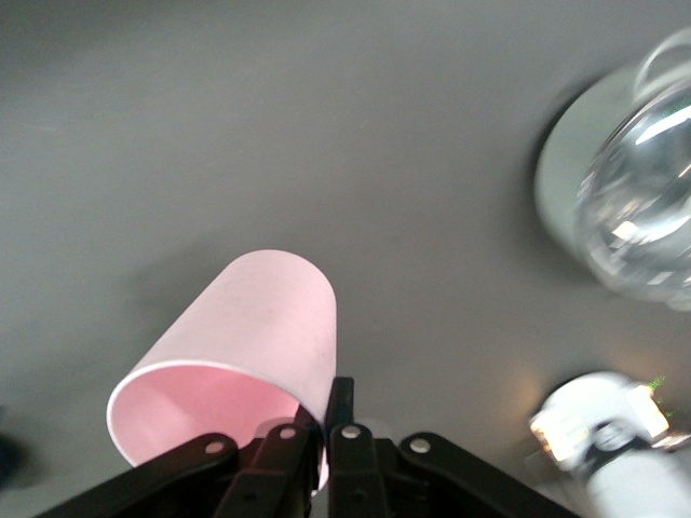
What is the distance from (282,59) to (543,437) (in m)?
0.751

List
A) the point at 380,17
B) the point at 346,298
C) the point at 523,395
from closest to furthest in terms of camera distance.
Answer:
the point at 380,17
the point at 346,298
the point at 523,395

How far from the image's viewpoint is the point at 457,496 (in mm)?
94

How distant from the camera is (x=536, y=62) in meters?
0.482

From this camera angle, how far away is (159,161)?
547 mm

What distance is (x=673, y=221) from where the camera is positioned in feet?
1.677

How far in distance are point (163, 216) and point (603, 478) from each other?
0.722 m

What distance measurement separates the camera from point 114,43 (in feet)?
1.585

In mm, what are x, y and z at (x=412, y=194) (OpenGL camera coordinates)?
(86, 88, -560)

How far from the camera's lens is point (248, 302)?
0.507 feet

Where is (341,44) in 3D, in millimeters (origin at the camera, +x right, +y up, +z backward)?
(-8, 249, -478)

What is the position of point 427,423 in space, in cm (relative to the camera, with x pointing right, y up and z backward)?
(14.3, -29.7, -75.9)

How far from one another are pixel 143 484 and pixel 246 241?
0.516 meters

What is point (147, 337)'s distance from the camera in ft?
2.228

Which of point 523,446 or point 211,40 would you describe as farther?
point 523,446

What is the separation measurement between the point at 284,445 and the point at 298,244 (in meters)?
0.493

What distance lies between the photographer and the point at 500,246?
59.3 cm

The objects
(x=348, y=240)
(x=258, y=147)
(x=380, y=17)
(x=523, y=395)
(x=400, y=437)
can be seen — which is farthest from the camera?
(x=400, y=437)

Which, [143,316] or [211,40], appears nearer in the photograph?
[211,40]

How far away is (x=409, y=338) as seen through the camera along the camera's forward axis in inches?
26.38

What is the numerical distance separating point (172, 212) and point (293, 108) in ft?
0.734

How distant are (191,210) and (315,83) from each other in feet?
0.794

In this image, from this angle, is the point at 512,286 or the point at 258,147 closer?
the point at 258,147
